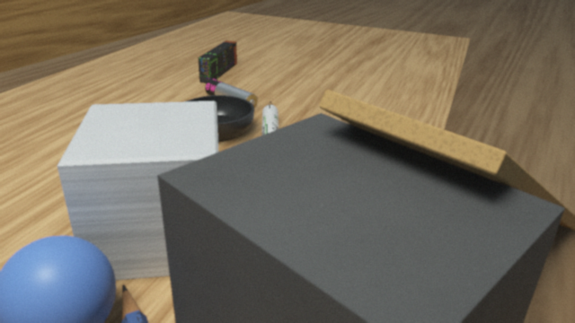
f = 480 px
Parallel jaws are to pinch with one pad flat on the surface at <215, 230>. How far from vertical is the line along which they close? 90 deg
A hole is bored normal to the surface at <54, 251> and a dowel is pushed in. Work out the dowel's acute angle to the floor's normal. 10 deg
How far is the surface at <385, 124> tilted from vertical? 32 deg
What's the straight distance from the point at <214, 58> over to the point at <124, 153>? 10.4 in
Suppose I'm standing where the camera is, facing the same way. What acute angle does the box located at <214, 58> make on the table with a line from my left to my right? 74 deg
